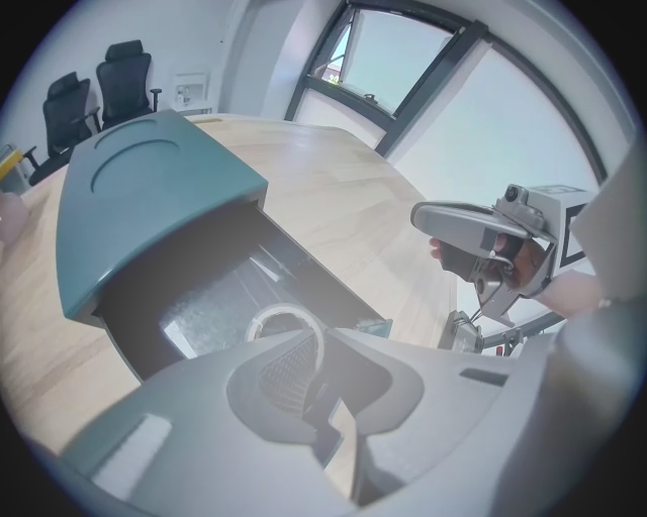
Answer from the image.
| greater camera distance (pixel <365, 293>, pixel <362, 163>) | pixel <362, 163> |
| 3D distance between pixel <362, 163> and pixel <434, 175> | 703 mm |
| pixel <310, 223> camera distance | 202 mm |
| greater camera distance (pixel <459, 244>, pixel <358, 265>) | pixel <358, 265> |
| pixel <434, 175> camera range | 770 mm |
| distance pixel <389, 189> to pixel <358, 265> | 336 mm |
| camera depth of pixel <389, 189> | 413 mm |
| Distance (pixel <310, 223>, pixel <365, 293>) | 115 mm |
